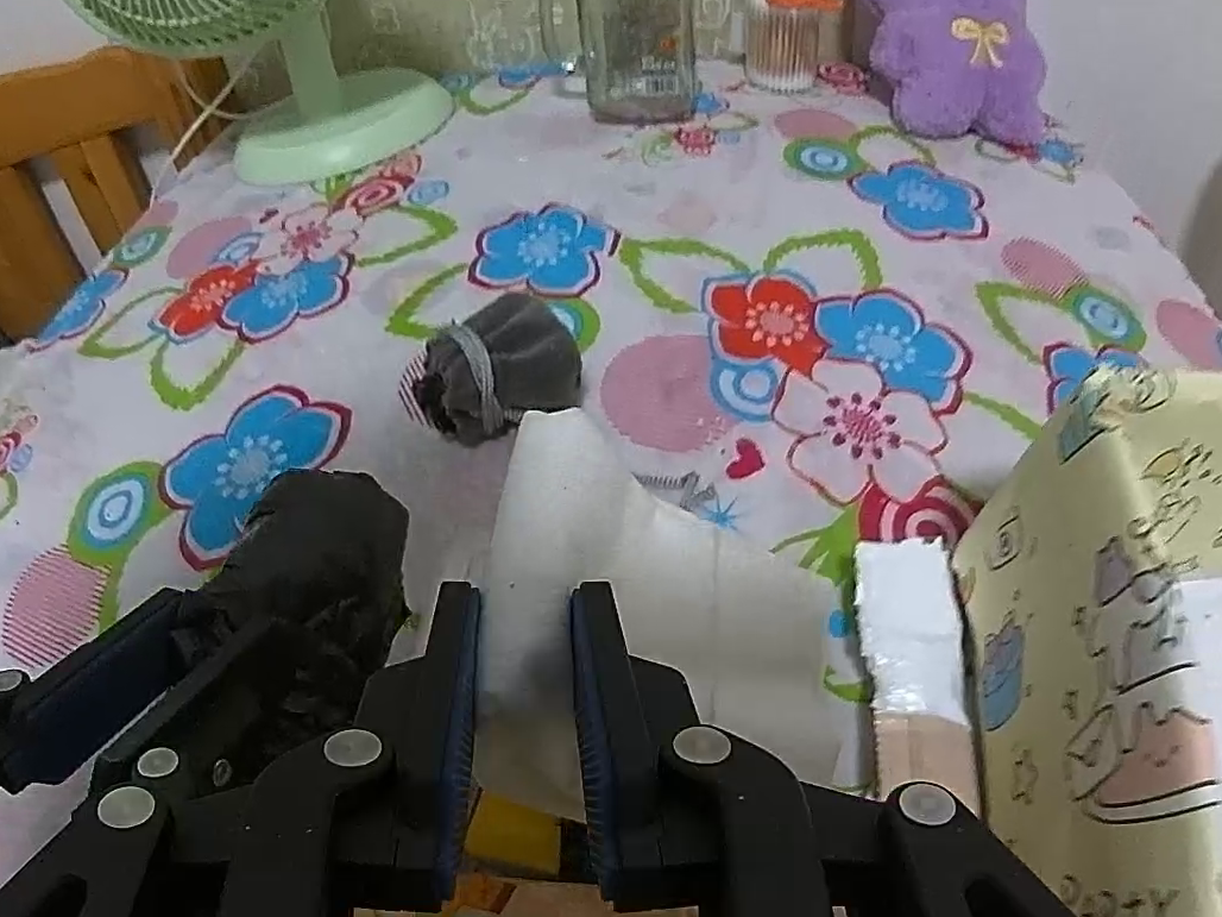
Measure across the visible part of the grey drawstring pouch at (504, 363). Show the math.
Real size ≈ 6.1 cm
Endpoints: (417, 399), (572, 336)
Apparent size = √((572 - 417)² + (399 - 336)²) = 167 px
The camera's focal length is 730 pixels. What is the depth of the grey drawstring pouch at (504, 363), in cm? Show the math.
Depth = focal length · real size / apparent size = 730 · 6.1 / 167 = 26.7 cm
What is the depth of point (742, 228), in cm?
35.6
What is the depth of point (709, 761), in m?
0.075
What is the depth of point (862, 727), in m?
0.180
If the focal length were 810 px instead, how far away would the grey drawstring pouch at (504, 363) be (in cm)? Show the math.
Depth = focal length · real size / apparent size = 810 · 6.1 / 167 = 29.6 cm
